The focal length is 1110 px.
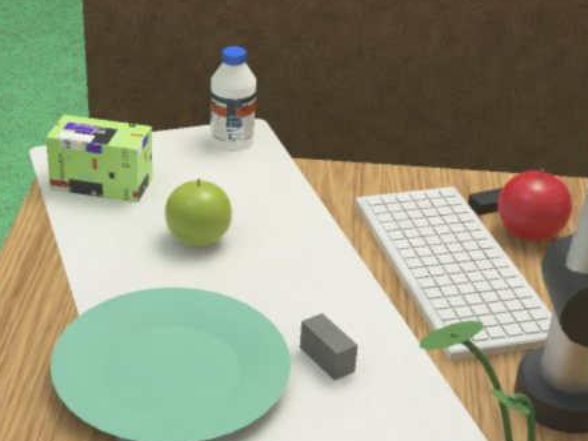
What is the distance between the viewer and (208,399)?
106.6 centimetres

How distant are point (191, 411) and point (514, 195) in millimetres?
479

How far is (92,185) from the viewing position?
1.360 m

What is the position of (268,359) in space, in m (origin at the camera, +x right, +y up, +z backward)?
(-0.025, -0.138, -1.108)

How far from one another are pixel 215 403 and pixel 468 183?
53.2 cm

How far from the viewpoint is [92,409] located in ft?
3.380

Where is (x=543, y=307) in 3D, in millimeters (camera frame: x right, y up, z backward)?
(264, -92, -1205)

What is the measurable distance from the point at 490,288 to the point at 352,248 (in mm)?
169

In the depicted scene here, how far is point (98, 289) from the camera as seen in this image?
120.9 centimetres

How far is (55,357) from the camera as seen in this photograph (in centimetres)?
108.4

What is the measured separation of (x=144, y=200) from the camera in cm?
136.7

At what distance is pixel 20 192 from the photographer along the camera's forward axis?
8.404ft

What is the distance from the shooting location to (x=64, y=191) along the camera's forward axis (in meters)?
1.372

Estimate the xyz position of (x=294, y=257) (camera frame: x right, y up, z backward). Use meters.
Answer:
(0.000, -0.043, -1.280)

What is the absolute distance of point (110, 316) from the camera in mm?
1150
